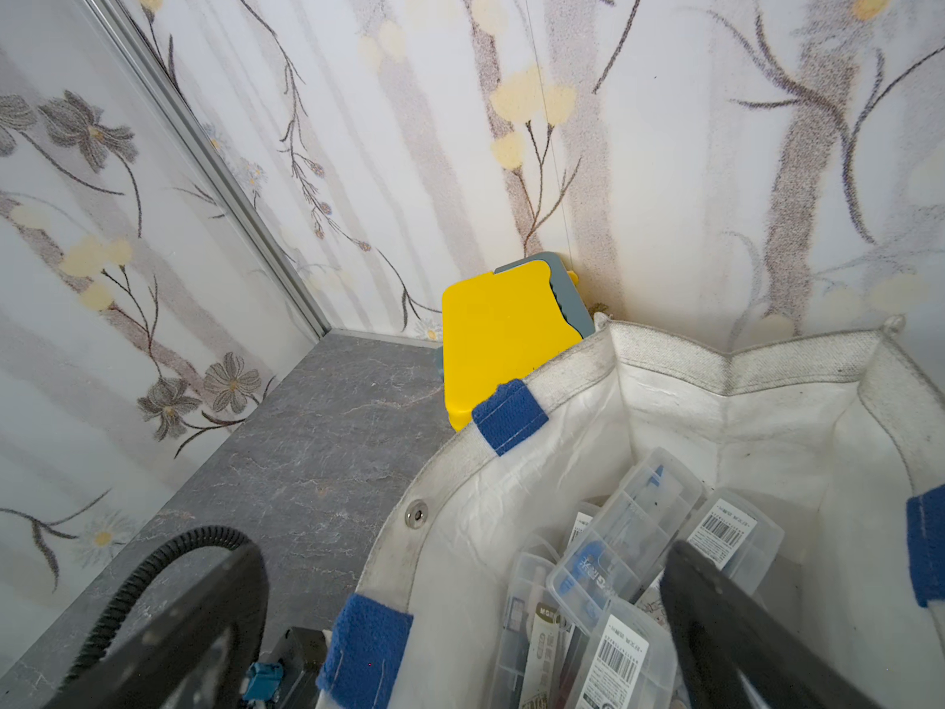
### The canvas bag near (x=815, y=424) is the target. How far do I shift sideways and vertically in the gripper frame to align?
right: 19.3 centimeters / down: 4.4 centimeters

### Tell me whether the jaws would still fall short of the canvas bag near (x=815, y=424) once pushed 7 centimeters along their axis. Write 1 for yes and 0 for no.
1

